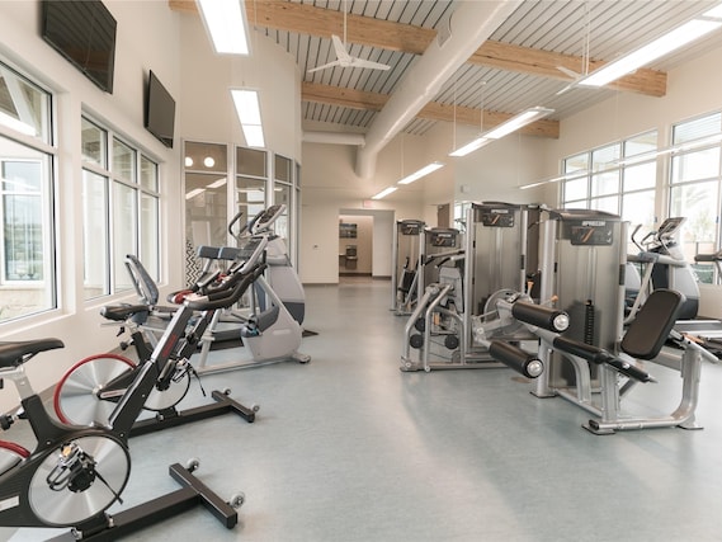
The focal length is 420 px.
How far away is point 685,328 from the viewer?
547 centimetres

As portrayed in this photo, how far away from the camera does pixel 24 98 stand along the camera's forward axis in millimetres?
3501

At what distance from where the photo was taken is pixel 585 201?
10760mm

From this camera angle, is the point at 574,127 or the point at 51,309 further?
the point at 574,127

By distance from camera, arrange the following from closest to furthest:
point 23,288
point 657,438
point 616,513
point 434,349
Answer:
point 616,513 < point 657,438 < point 23,288 < point 434,349

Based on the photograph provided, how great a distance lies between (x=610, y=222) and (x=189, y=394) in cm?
390

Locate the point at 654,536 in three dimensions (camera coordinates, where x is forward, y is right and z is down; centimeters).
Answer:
(191, 131, 119)

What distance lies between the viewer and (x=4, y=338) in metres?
2.94

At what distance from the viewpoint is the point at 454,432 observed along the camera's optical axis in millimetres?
2959

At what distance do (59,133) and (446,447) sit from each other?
419 centimetres

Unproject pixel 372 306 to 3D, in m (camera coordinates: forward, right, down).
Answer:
(9.15, 0.24, 0.77)

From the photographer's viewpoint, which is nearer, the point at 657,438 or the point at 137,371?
the point at 137,371

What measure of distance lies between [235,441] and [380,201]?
12.3 meters

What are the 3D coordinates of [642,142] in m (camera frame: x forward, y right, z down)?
(8.99, 5.96, -2.71)

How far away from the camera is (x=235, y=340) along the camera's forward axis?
5.80m

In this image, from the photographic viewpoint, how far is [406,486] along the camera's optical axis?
226 centimetres

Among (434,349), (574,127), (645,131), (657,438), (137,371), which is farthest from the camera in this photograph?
(574,127)

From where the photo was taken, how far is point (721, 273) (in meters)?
5.79

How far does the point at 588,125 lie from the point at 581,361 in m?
9.35

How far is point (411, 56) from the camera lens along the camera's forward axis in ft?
27.4

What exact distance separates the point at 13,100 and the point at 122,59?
6.47ft

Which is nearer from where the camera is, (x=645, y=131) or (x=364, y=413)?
(x=364, y=413)

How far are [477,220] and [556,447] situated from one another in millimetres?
2517
